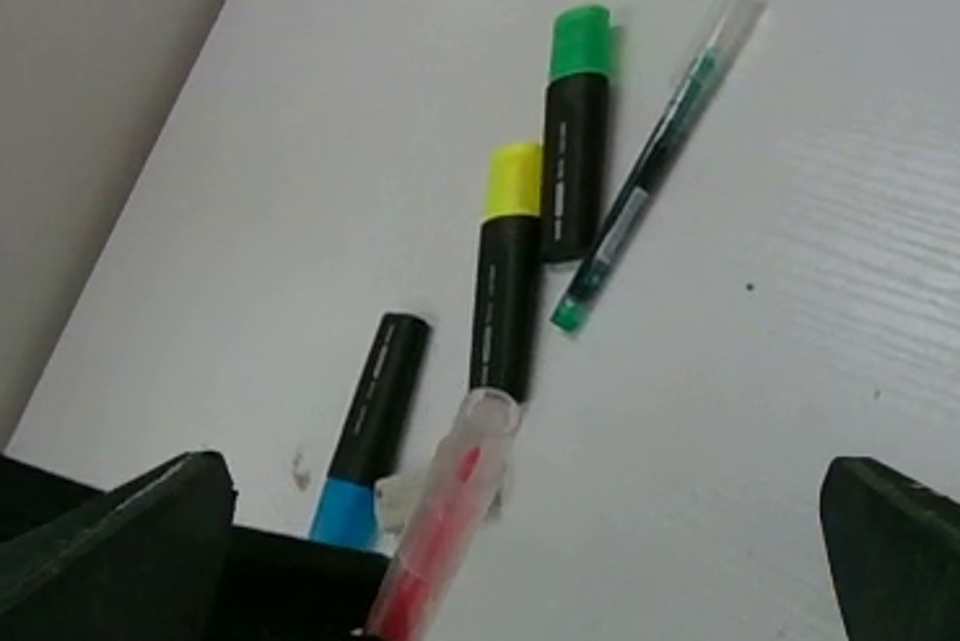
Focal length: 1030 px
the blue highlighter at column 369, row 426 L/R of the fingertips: left
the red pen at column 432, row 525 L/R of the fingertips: left
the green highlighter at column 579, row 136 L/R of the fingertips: right
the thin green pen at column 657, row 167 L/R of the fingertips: right
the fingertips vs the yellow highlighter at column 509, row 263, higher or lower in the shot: lower
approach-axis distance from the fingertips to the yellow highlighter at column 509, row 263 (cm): 19.4
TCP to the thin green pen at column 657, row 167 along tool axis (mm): 208
